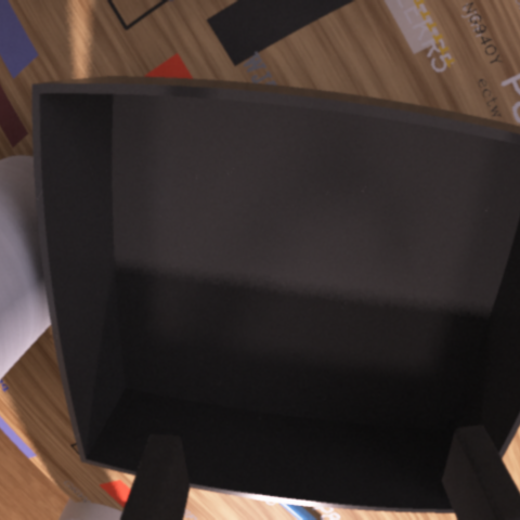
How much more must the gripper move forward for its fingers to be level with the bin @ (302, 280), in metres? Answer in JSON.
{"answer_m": 0.083}

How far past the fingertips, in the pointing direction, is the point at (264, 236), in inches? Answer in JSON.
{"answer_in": 3.2}

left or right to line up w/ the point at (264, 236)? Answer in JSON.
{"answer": "left"}

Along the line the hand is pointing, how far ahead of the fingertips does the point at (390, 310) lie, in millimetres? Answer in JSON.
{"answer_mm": 80}

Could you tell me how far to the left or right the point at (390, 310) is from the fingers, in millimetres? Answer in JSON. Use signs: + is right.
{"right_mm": 36}

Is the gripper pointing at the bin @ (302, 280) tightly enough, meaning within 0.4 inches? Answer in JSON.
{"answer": false}

